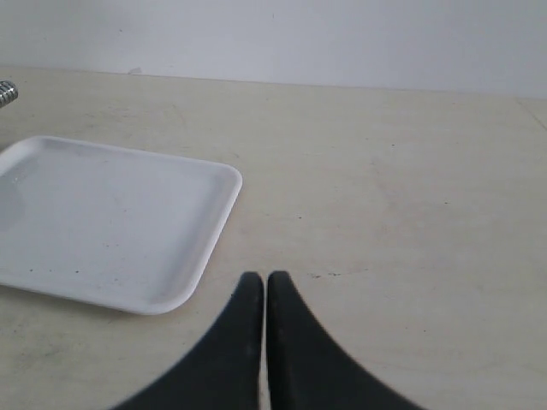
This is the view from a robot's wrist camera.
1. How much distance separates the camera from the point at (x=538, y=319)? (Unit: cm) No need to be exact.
32cm.
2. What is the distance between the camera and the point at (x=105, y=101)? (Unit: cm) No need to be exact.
58cm.
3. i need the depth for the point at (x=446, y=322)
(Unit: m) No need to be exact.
0.32m.
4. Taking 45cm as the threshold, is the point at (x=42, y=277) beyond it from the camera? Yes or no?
No.
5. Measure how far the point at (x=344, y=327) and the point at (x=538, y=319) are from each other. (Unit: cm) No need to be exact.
15cm.
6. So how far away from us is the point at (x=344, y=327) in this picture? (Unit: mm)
309mm.
